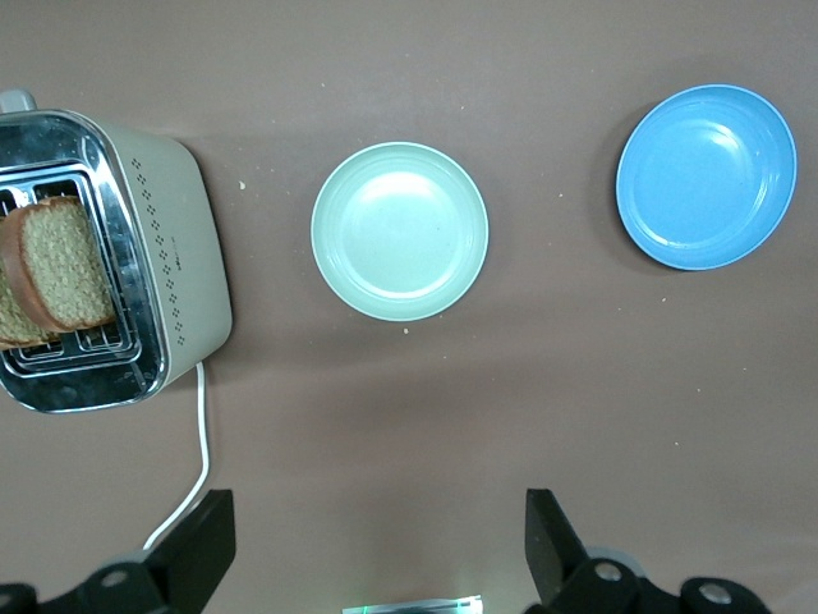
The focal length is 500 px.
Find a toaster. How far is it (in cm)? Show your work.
Position in the image: (137, 184)
Opposite edges: (115, 125), (115, 406)
Size in the image = 406 - 125 = 281 px
Actual size ≈ 24.0 cm
Distance = focal length × actual size / size in the image = 500 × 24.0 / 281 = 42.7 cm
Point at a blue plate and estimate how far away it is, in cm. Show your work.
Position in the image: (706, 178)
Opposite edges: (638, 245), (774, 109)
Size in the image = √((774 - 638)² + (245 - 109)²) = 192 px
Actual size ≈ 19.8 cm
Distance = focal length × actual size / size in the image = 500 × 19.8 / 192 = 51.6 cm
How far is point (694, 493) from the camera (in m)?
0.65
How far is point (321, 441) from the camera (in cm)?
63.5
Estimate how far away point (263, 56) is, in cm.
53.6
